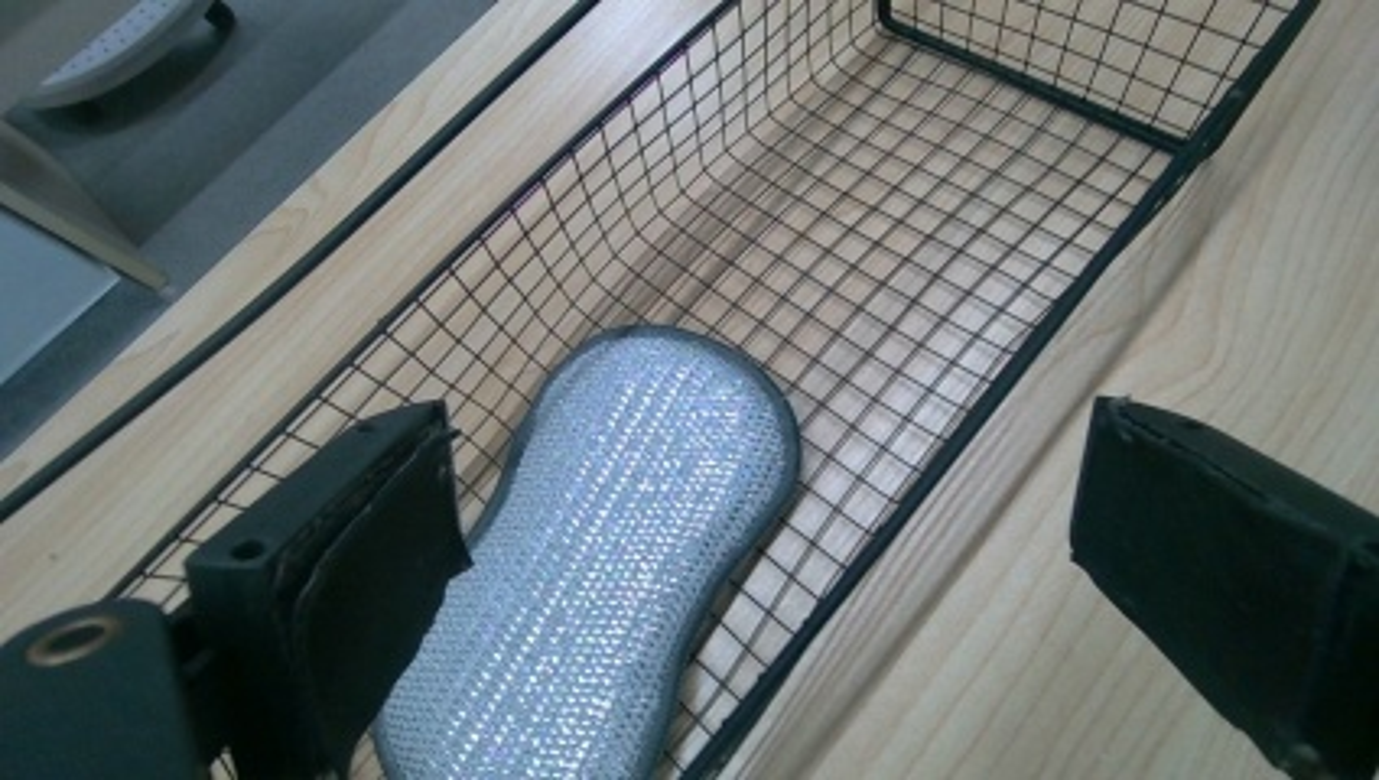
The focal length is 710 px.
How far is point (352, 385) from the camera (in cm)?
29.5
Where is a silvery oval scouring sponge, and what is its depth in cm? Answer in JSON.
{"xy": [609, 550], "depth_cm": 22.4}
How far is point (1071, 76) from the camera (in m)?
0.28
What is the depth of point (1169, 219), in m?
0.25
